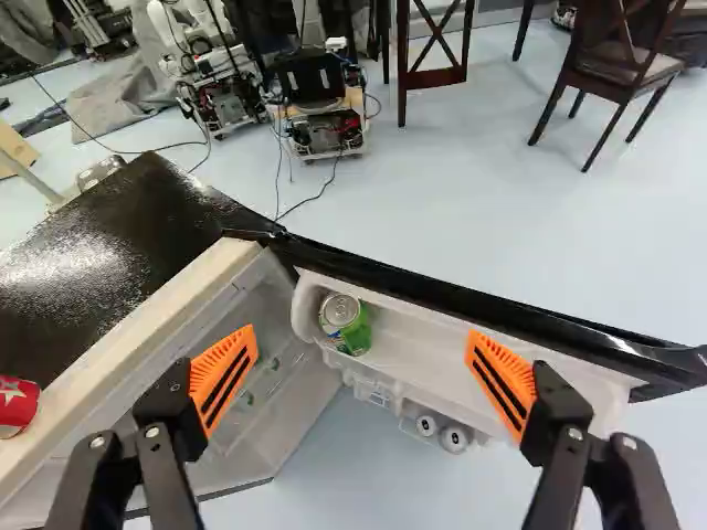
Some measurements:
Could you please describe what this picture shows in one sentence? Two gripper fingers reach toward an open small fridge with a drink can in its door shelf, while wheeled machines with cables and dark wooden chairs stand on the pale floor behind.
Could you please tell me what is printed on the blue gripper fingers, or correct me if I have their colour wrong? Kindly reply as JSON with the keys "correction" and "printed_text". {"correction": "The gripper fingers are orange, not blue.", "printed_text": null}
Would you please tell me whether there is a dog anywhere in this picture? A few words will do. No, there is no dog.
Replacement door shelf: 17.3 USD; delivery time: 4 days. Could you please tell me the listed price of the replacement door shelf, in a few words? 17.3 USD
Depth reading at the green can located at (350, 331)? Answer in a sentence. The distance from the camera to the green can located at (350, 331) is 34.3 centimeters.
